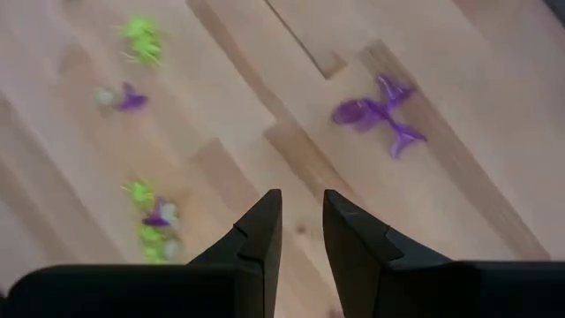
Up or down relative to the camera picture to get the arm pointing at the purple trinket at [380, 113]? up
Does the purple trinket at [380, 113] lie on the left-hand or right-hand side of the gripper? right
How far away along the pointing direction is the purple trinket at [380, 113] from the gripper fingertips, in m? approximately 0.090 m
